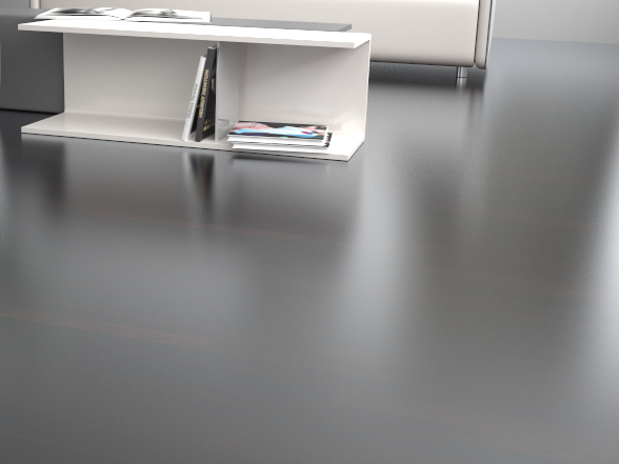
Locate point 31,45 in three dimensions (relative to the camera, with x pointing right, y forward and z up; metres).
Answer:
(-0.90, 2.92, 0.60)

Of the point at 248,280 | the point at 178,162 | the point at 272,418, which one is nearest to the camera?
the point at 272,418

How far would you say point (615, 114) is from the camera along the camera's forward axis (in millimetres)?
3413

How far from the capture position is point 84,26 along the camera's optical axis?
101 inches

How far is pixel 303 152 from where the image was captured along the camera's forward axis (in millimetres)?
2487

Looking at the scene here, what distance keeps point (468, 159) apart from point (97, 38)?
1.20 metres

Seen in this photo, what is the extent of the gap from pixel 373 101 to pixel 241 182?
4.54 feet

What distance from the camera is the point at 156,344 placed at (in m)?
1.30

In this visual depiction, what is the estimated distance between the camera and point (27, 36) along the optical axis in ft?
9.55

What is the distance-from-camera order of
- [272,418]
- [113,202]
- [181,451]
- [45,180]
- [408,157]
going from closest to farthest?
[181,451] < [272,418] < [113,202] < [45,180] < [408,157]

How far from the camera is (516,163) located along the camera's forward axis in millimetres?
2542

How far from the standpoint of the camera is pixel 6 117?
9.46 feet

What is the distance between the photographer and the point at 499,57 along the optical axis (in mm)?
5148

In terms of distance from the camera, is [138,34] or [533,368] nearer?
[533,368]

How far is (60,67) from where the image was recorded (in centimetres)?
292

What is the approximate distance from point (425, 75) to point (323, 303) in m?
2.97

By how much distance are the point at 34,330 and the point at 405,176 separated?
1.24 metres

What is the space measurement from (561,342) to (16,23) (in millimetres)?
2173

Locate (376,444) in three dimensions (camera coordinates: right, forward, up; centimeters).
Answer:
(7, 107, -24)

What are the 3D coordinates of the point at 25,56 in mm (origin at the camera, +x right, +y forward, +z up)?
(-921, 2933, 571)

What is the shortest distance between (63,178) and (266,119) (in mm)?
797

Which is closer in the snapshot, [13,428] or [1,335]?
[13,428]

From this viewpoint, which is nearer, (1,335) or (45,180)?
(1,335)
